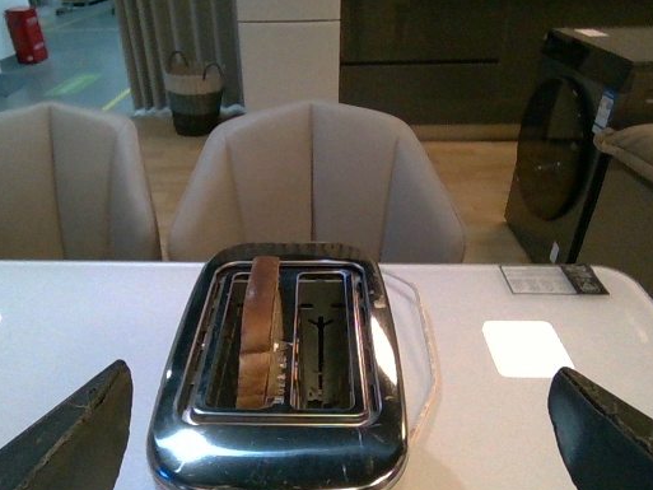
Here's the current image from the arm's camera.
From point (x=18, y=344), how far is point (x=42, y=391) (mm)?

Roughly 106 millimeters.

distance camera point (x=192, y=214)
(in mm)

Roughly 851 millimeters.

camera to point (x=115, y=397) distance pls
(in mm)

Roughly 88 millimeters.

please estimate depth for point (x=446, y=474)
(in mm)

Roughly 477 millimeters.

